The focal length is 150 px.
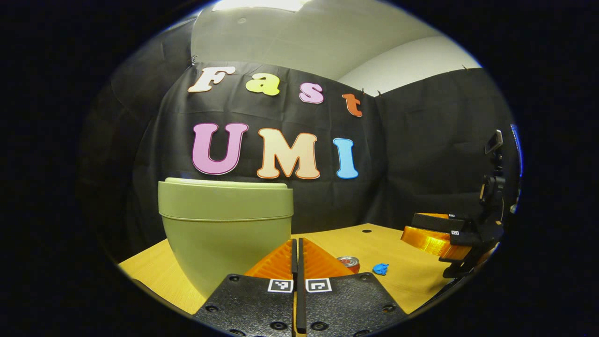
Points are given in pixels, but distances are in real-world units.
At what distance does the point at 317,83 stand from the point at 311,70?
1.006 metres

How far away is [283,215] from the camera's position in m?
0.180

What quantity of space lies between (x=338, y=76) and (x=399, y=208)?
1.971m

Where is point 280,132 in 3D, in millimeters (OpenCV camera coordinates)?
(-88, -237, 742)

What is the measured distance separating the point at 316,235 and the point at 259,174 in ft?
1.496

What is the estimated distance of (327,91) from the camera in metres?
0.899

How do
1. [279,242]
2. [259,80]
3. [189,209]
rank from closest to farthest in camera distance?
1. [189,209]
2. [279,242]
3. [259,80]

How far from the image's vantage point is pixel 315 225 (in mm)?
767

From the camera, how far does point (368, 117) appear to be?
1004 millimetres

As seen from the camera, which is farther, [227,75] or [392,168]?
[392,168]

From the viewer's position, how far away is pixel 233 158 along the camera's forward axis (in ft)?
2.101

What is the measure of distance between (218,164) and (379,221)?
108.3 centimetres

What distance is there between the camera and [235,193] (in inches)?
6.00

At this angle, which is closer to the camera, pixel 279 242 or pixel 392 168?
pixel 279 242

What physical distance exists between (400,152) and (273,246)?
3.557 ft

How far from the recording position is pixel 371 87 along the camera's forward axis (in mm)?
1237

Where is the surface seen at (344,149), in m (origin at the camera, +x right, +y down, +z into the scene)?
(0.283, -0.161, 0.871)

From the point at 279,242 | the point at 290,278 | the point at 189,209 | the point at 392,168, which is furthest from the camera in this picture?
the point at 392,168

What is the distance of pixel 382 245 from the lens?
1.573 ft

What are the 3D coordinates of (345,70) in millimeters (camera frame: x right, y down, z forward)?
(639, -1555, 1501)

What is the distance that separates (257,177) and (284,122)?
0.354 m

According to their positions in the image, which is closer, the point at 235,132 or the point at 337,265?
the point at 337,265

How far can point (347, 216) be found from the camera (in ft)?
2.746
